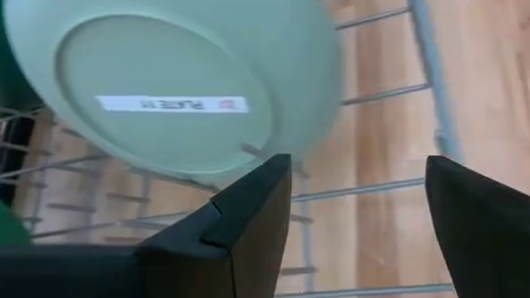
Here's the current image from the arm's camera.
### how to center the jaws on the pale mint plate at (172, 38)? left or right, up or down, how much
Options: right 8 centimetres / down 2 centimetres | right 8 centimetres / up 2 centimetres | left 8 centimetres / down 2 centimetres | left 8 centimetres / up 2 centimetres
left 8 centimetres / up 2 centimetres

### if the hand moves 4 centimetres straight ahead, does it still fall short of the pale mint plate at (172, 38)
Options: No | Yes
Yes

